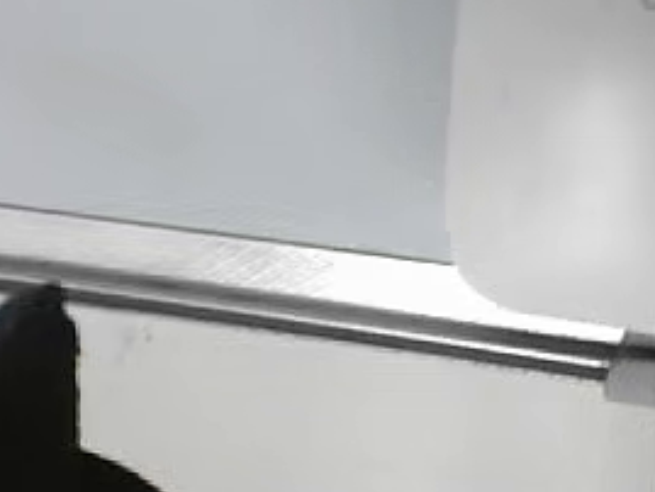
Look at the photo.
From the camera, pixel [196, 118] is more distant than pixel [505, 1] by 5.9 centimeters.
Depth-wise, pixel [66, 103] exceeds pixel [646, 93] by 6.6 centimeters.
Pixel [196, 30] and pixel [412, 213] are 5.7 centimeters apart.
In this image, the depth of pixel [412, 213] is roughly 23.9 centimeters.
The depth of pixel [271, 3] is 23.3 centimeters.
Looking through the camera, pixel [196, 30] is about 23.9 centimeters away.
